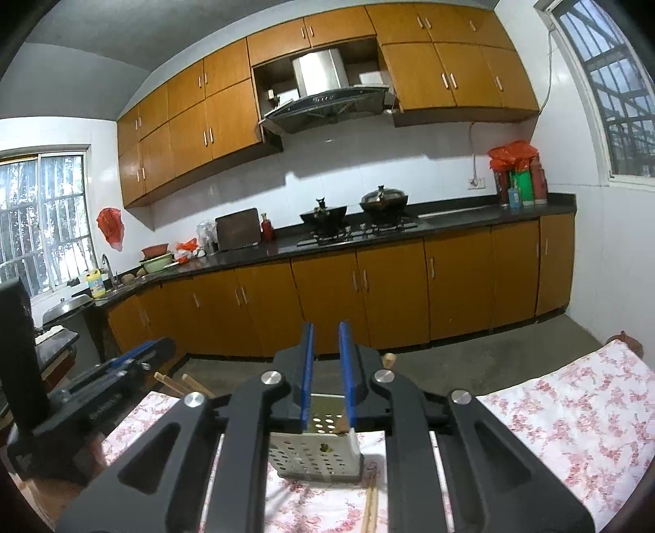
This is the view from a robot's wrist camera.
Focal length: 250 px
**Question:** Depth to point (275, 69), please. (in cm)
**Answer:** The camera sees point (275, 69) at a depth of 142.9 cm.

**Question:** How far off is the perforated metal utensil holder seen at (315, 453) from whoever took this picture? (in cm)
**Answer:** Along the camera's viewing axis, the perforated metal utensil holder seen at (315, 453) is 24.2 cm out.

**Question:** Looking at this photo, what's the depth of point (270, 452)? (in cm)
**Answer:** In camera coordinates, point (270, 452) has a depth of 25.8 cm.

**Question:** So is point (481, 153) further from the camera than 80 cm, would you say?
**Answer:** yes

